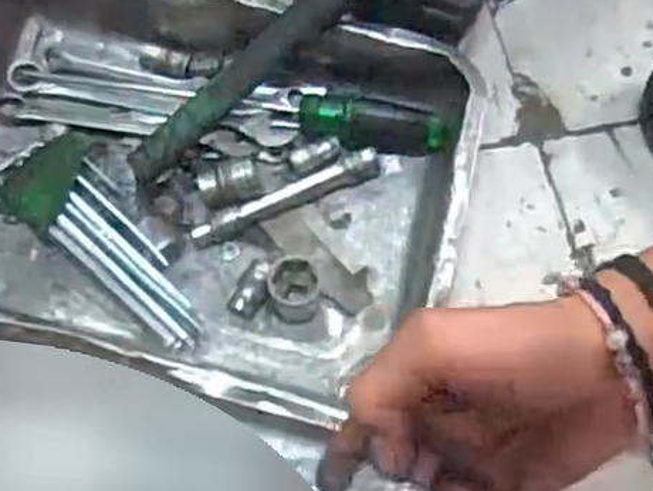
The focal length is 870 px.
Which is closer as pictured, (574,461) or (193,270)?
(574,461)

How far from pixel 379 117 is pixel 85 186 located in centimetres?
21.5

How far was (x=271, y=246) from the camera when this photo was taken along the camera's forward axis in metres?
0.629

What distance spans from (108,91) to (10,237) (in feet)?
0.435

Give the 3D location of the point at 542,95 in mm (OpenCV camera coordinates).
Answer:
(171, -119, 686)

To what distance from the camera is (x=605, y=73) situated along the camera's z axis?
27.45 inches

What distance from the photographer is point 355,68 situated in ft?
2.096

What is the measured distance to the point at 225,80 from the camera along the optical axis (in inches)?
25.45

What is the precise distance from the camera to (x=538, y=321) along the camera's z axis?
0.336 metres

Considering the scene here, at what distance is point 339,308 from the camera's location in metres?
0.613

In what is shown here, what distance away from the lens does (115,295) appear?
598 mm

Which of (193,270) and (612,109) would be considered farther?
(612,109)

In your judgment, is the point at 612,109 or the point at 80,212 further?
the point at 612,109

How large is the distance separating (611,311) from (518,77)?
384 millimetres

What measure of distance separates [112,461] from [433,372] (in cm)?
26.3

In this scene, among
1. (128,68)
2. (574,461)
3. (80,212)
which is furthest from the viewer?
(128,68)

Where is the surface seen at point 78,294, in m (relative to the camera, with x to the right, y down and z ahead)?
(-0.172, 0.034, 0.603)

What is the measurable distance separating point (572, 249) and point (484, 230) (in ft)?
0.210

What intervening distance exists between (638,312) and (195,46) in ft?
1.402

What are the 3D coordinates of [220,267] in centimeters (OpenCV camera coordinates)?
(-7.7, 1.6, 62.8)

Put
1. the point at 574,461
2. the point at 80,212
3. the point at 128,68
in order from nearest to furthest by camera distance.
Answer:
the point at 574,461, the point at 80,212, the point at 128,68

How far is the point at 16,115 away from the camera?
645mm

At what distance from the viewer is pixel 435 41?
63.1 centimetres
